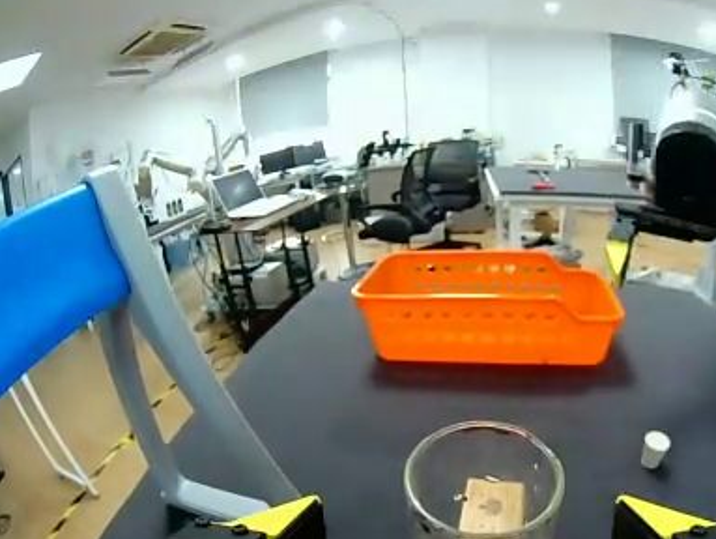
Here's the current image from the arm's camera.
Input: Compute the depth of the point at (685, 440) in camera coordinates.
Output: 234 mm
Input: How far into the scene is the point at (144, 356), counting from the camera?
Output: 2516 mm
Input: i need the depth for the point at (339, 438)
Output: 344 mm
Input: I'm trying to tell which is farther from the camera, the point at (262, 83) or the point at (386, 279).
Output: the point at (262, 83)
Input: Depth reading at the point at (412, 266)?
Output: 544 mm
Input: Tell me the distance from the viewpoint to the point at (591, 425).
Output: 287 mm
